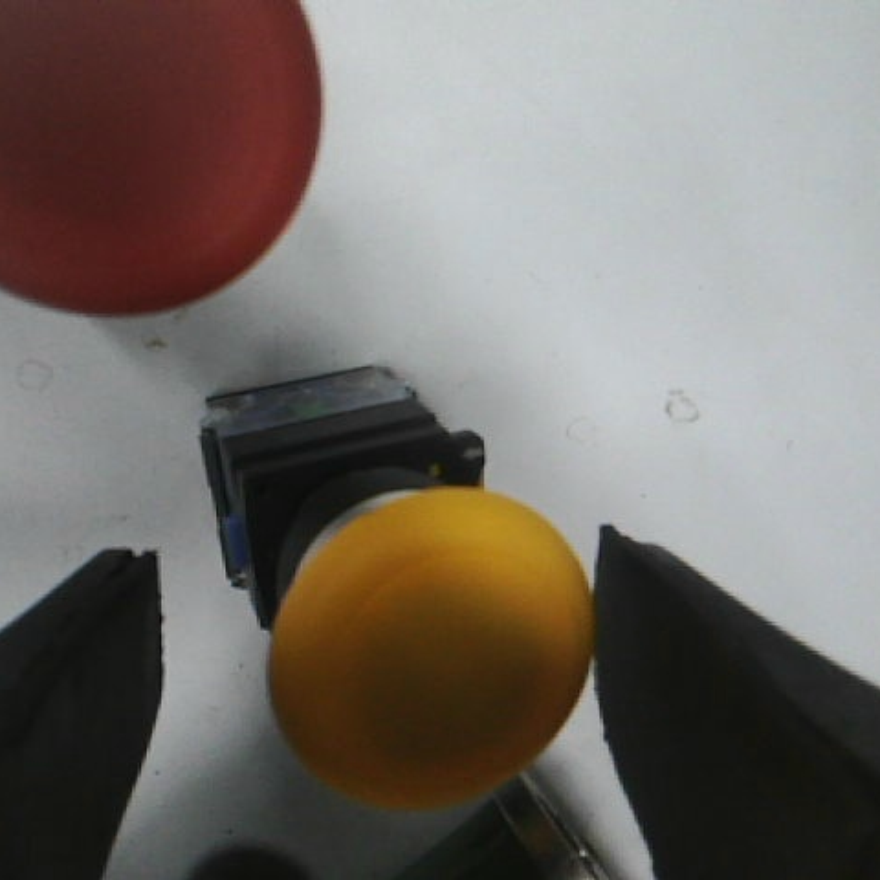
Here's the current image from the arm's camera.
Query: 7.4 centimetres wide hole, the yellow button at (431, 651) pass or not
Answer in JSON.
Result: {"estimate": true}
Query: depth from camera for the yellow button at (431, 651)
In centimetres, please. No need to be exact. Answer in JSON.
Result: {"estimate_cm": 10}
